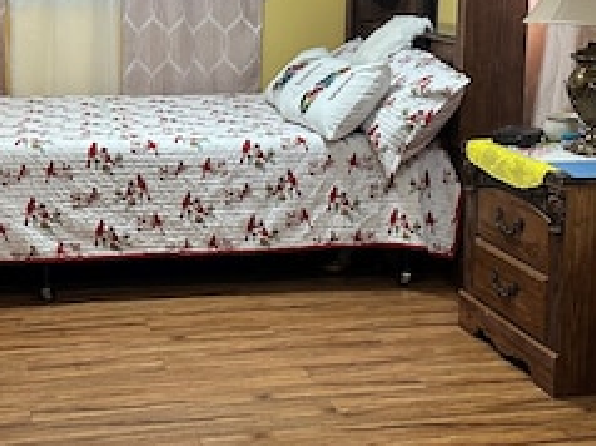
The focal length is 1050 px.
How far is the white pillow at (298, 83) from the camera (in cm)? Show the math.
Opposite edges: (330, 50), (276, 110)
Physical size ≈ 37.8 cm
Size in the image = √((330 − 276)² + (110 − 50)²) = 81 px
Depth = focal length × physical size ÷ size in the image = 1050 × 37.8 ÷ 81 = 490.0 cm
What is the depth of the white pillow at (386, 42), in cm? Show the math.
Opposite edges: (355, 63), (424, 16)
Physical size ≈ 36.2 cm
Size in the image = √((424 − 355)² + (63 − 16)²) = 83 px
Depth = focal length × physical size ÷ size in the image = 1050 × 36.2 ÷ 83 = 458.0 cm
